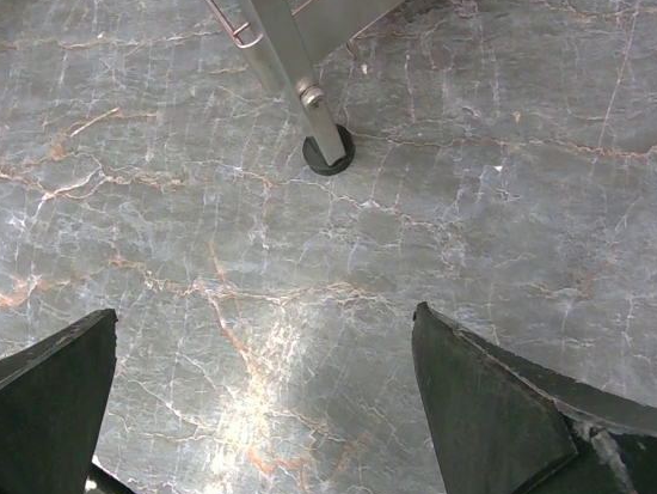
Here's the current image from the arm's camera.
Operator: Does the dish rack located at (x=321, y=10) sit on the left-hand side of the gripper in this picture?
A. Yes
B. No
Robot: B
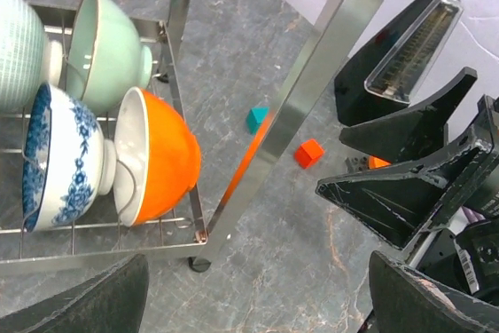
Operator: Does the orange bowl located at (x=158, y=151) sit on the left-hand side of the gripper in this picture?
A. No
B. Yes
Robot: B
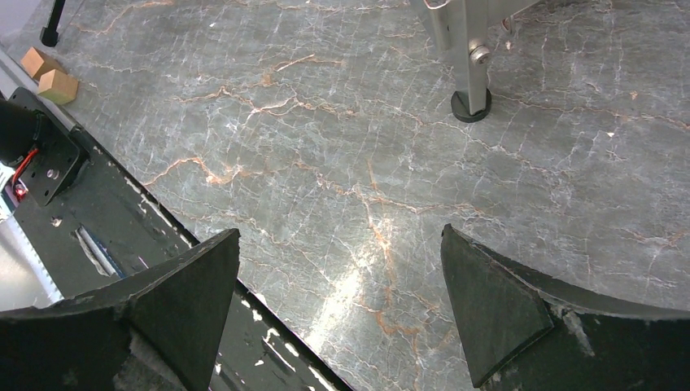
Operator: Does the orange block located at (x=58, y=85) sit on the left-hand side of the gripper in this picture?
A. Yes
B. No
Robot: A
